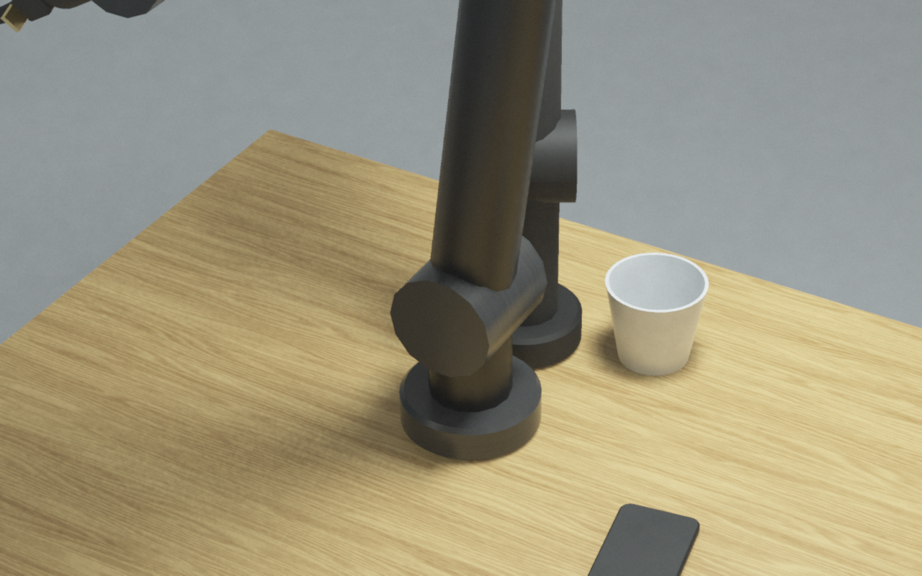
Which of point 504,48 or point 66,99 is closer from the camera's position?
point 504,48

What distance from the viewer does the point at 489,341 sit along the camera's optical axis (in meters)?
1.774

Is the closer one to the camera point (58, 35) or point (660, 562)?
point (660, 562)

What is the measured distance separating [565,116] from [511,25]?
0.256m

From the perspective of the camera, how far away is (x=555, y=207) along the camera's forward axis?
189.9 cm

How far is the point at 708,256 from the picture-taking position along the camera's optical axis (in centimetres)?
338.9

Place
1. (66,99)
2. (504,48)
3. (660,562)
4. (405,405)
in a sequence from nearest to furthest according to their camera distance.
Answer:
(504,48), (660,562), (405,405), (66,99)

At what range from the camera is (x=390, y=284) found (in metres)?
2.073

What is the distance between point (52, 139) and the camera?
145.71 inches

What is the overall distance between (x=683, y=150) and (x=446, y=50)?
536 millimetres

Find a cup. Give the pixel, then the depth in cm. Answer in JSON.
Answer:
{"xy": [664, 294], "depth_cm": 198.1}

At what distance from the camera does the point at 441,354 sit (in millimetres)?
1808

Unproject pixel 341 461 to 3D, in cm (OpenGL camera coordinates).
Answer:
(-10.2, -14.9, -185.8)

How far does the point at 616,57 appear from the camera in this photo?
153.84 inches

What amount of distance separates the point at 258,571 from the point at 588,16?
2.438m

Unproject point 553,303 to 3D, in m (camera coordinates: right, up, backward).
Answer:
(0.084, -0.014, -1.959)

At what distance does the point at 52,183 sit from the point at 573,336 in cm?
181.1

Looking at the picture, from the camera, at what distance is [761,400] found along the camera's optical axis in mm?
1920
